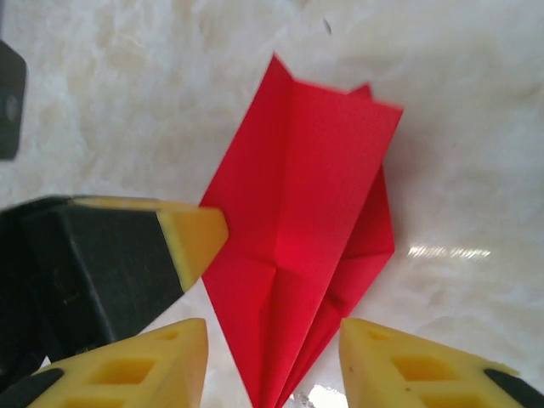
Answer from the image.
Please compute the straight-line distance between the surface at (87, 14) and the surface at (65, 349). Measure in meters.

0.412

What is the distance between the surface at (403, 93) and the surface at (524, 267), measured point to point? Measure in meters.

0.100

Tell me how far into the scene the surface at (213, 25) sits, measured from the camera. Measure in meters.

0.262

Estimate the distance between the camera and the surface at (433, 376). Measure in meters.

0.070

